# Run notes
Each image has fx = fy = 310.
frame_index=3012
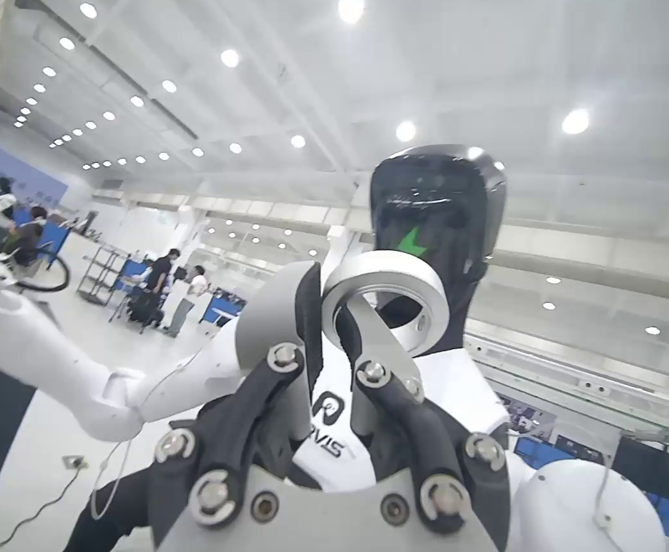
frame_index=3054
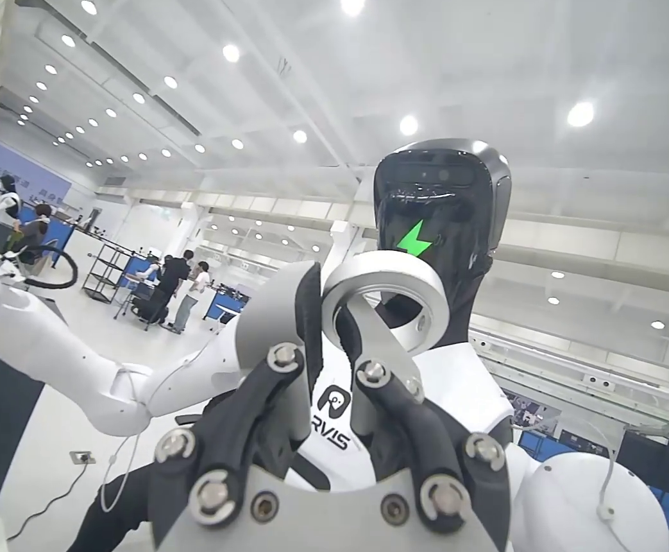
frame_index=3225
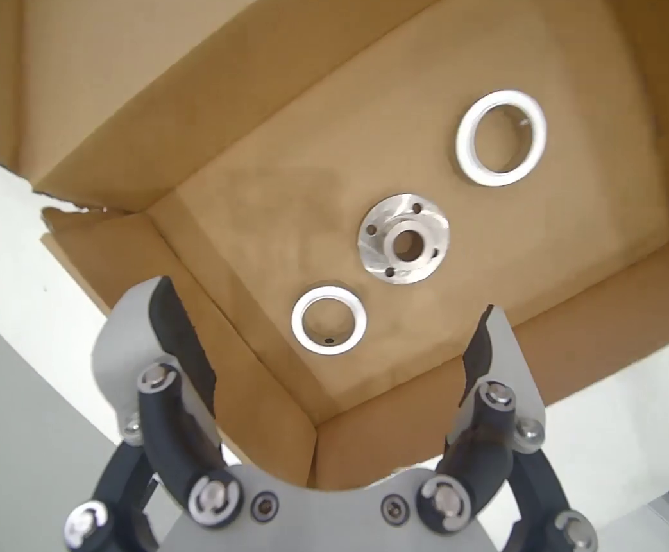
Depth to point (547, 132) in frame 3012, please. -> around 3.81 m
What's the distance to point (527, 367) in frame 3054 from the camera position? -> around 6.54 m
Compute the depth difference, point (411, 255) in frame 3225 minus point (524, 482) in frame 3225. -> around 0.12 m
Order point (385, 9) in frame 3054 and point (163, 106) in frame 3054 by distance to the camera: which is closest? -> point (385, 9) in frame 3054
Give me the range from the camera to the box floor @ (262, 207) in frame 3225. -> around 0.19 m
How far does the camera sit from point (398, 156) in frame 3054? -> around 0.37 m
